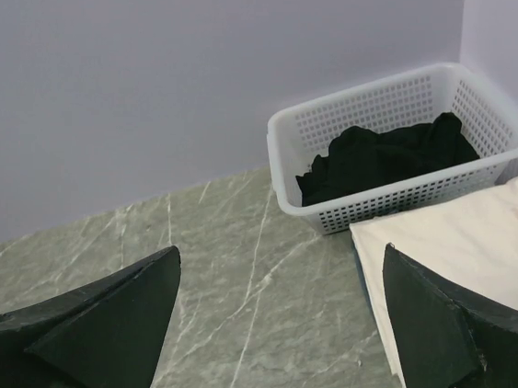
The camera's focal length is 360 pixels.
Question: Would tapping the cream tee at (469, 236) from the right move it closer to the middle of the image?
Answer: Yes

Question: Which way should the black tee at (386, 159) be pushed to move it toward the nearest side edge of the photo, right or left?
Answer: Right

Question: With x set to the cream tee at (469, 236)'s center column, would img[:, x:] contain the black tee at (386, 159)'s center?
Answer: No

